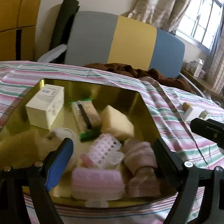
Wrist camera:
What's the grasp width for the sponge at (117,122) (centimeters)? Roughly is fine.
~7 cm
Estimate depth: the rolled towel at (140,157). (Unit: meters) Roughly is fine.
~0.17 m
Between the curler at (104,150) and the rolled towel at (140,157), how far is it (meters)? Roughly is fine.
~0.06 m
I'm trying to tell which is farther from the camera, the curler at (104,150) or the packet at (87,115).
the packet
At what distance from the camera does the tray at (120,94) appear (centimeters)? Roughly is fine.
~33 cm
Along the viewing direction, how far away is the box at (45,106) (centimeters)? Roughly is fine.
~20 cm
